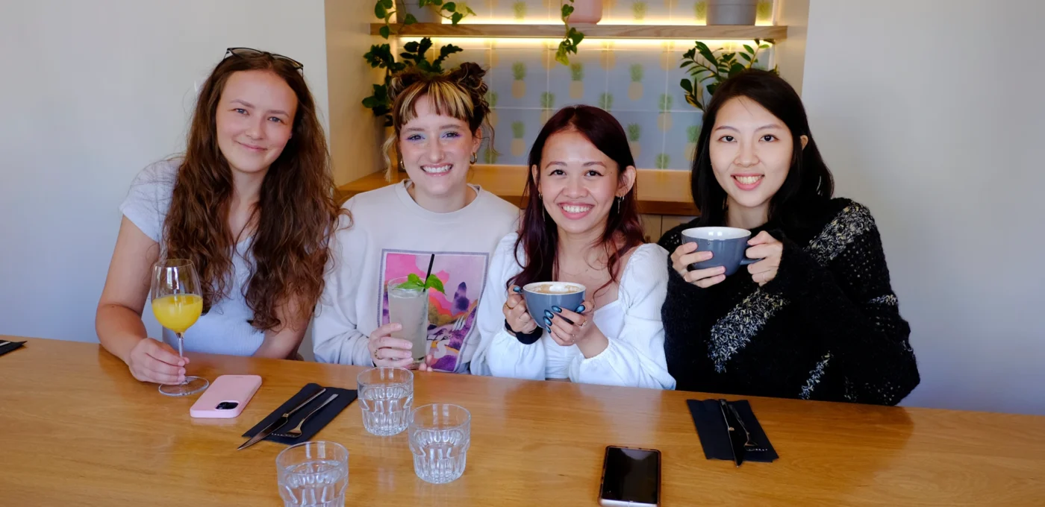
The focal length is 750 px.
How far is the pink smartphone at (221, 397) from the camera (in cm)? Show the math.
Edges: (190, 416), (261, 377)
Real span across the view: about 14.1 cm
Span in the image = sqrt((261 - 190)^2 + (416 - 377)^2) = 81 px
Distance from the camera = focal length * real span / span in the image = 750 * 14.1 / 81 = 130.6 cm
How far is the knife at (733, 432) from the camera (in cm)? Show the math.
Edges: (724, 399), (741, 465)
Real span across the view: about 10.7 cm
Span in the image = sqrt((741 - 724)^2 + (465 - 399)^2) = 68 px
Distance from the camera = focal length * real span / span in the image = 750 * 10.7 / 68 = 118.0 cm
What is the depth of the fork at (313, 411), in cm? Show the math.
Edges: (281, 436), (338, 394)
Real span across the view: about 11.3 cm
Span in the image = sqrt((338 - 281)^2 + (436 - 394)^2) = 71 px
Distance from the camera = focal length * real span / span in the image = 750 * 11.3 / 71 = 119.4 cm
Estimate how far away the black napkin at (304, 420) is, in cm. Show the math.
Edges: (237, 448), (356, 391)
Real span across the view: about 22.3 cm
Span in the image = sqrt((356 - 237)^2 + (448 - 391)^2) = 132 px
Distance from the camera = focal length * real span / span in the image = 750 * 22.3 / 132 = 126.7 cm
